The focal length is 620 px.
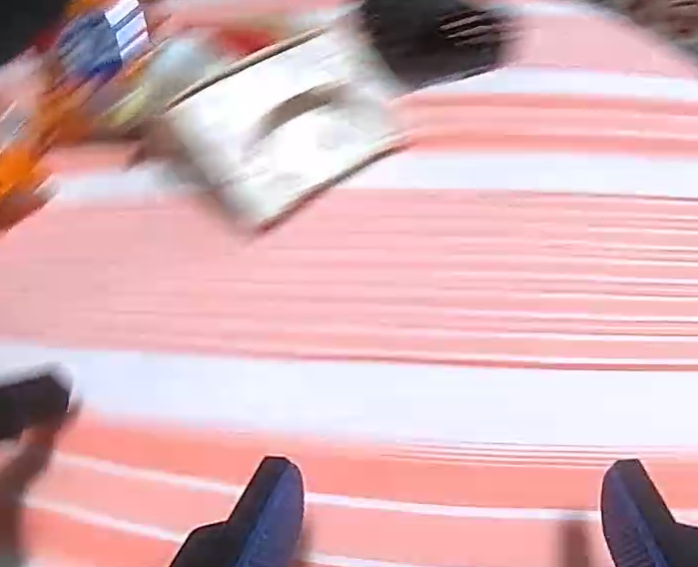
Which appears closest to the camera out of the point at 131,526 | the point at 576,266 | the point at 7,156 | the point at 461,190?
the point at 131,526

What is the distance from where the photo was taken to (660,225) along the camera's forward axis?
0.182 m

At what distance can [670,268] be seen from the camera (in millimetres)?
168

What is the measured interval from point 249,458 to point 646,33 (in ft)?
2.209

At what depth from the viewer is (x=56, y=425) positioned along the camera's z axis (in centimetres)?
17.0

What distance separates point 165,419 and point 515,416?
9.5 centimetres

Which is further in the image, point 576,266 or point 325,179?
point 325,179

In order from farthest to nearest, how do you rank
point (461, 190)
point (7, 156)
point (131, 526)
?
point (7, 156)
point (461, 190)
point (131, 526)

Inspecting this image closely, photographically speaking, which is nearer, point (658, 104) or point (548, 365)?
point (548, 365)

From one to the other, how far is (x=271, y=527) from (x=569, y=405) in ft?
0.268

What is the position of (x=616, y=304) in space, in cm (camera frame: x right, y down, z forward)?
(7.6, 0.6, 16.2)

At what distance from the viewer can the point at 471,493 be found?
0.435 ft

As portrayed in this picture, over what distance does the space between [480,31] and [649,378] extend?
18.2 cm

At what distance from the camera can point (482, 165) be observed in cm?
21.9

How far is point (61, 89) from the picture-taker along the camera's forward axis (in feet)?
0.891

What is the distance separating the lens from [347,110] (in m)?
0.224

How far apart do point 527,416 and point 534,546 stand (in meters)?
0.034

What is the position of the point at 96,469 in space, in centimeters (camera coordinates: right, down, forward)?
(-7.3, 5.1, 15.7)

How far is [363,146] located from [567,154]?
77mm

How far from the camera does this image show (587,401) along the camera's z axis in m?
0.143

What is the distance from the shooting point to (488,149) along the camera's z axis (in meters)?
0.227

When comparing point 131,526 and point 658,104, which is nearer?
point 131,526

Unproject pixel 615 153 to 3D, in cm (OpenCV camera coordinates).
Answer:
(10.0, -5.0, 21.3)
